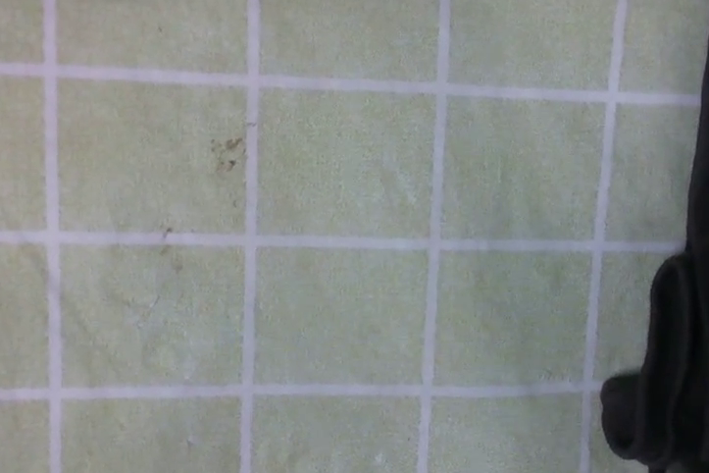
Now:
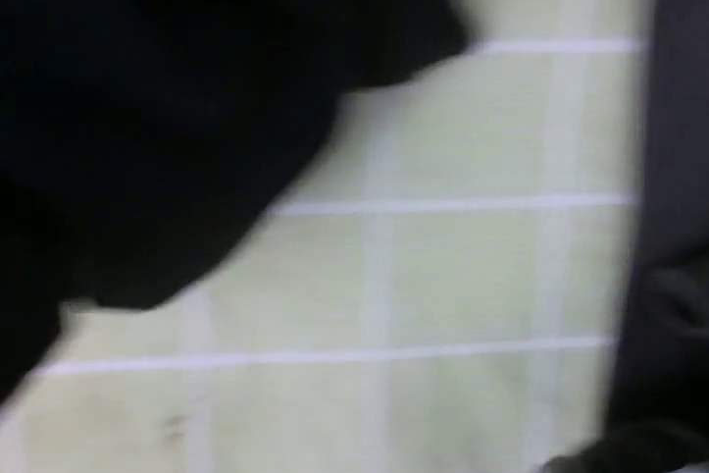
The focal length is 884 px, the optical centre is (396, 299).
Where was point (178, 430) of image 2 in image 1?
[234, 156]
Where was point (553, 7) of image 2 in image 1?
out of view
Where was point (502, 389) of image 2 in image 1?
[568, 140]
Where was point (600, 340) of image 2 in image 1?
[672, 98]
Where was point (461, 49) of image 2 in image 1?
out of view
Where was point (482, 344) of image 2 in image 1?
[552, 90]
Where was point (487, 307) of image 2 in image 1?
[560, 49]
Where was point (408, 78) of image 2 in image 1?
out of view
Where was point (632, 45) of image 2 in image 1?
out of view
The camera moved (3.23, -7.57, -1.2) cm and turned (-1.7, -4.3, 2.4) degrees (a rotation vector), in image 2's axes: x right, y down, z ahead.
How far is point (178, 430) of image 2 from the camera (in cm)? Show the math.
In image 1: (234, 156)
Lens distortion: small
Corrected for the turn = (234, 156) rotated by (1.7, 4.3, -2.4) degrees = (295, 136)
Shift in y = 136 - 430 = -294 px
Pixels from centre = 136 - 299 = -163 px
Depth = (focal length * move down - pixels from centre * move ahead) / shift = (884 * (-7.57) - (-163) * (-1.2)) / (-294) = (-6691.88 - 195.6) / (-294) = -6887.48 / (-294) = 23.4 cm
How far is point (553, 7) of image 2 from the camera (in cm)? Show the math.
In image 1: out of view, so can't triangulate
Estimated depth ~ 22.1 cm
